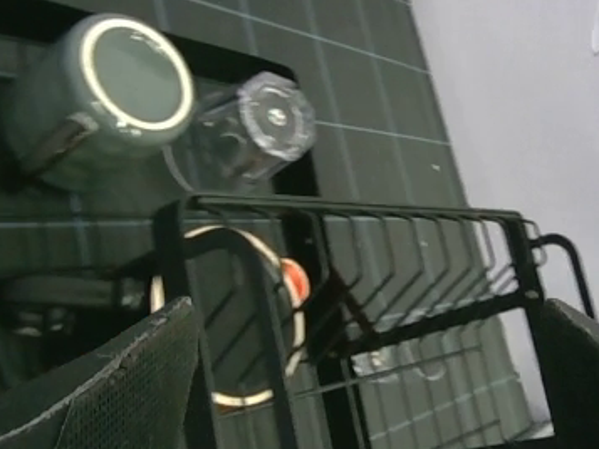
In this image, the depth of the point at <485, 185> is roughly 91.3 centimeters.
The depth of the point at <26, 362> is 39.7 centimeters.
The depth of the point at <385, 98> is 81.6 centimeters.
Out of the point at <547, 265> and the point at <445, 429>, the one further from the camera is the point at <547, 265>.
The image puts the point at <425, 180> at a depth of 82.2 centimeters.
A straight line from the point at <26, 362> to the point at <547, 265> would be 69.5 centimeters long.
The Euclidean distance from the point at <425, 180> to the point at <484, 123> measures 18.9 centimeters.
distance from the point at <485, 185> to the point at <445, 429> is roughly 36.9 centimeters
